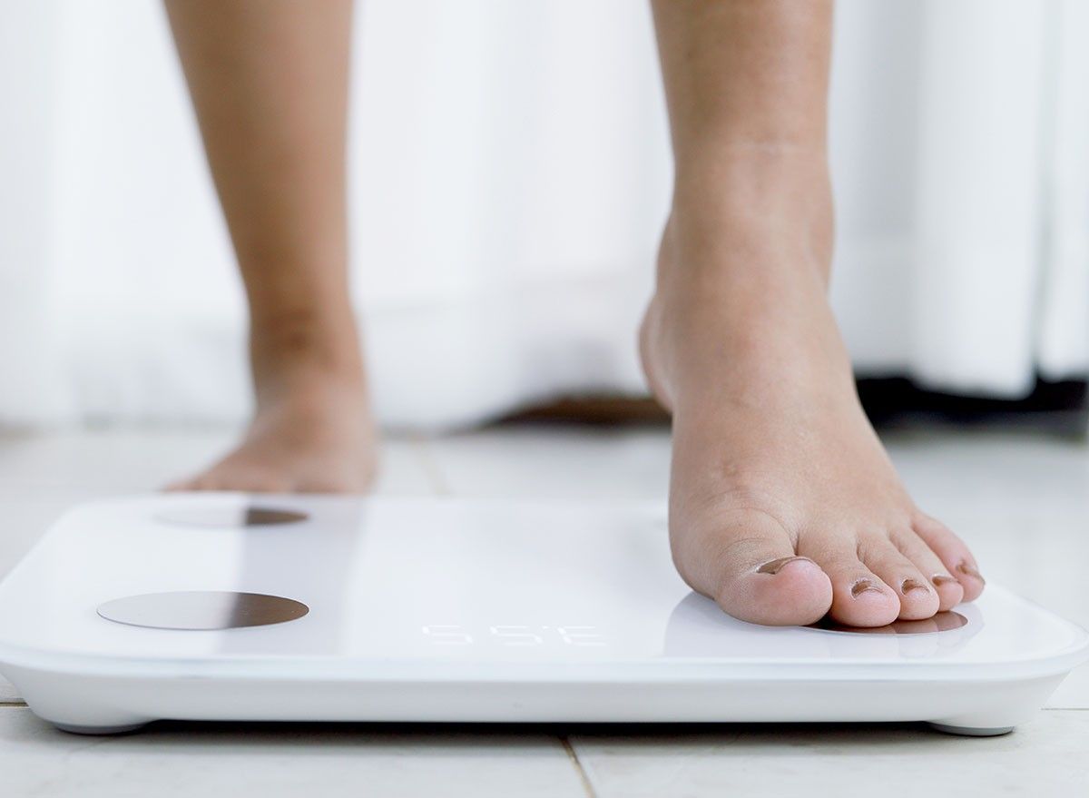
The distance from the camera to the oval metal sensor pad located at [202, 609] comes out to 21.3 inches.
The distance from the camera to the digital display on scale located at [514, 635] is 20.8 inches.
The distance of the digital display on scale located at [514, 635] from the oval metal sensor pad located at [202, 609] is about 3.6 inches.
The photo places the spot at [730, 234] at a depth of 26.2 inches.
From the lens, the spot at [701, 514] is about 23.5 inches away.
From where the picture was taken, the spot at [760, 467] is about 23.8 inches away.
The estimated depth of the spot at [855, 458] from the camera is 24.4 inches.
